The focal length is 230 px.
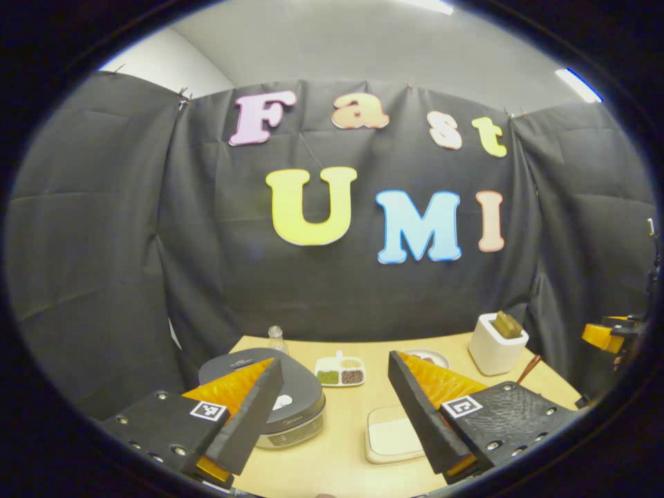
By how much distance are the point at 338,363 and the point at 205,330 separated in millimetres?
656

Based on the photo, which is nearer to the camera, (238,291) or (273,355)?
(273,355)

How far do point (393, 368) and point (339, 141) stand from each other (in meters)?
0.932

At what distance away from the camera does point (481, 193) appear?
32.60 inches

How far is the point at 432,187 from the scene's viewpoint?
32.91 inches

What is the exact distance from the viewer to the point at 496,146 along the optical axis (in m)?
0.783

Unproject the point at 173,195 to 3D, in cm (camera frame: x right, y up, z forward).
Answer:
(-73.9, 29.1, 81.0)

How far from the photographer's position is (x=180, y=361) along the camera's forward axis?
780 millimetres

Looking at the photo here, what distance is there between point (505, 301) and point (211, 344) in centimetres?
152.5

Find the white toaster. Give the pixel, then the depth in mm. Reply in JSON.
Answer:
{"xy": [496, 344], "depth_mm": 482}

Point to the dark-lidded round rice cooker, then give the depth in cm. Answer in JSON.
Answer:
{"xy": [298, 407], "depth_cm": 31.2}

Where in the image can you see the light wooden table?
(339, 429)

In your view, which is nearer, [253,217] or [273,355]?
[273,355]

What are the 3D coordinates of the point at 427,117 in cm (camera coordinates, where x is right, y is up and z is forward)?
(44.2, 70.6, 79.0)

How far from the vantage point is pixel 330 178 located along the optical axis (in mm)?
856

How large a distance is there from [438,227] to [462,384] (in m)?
0.884

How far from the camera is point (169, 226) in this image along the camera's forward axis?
81.5cm

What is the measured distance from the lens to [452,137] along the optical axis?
0.792 meters

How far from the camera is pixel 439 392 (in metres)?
0.079
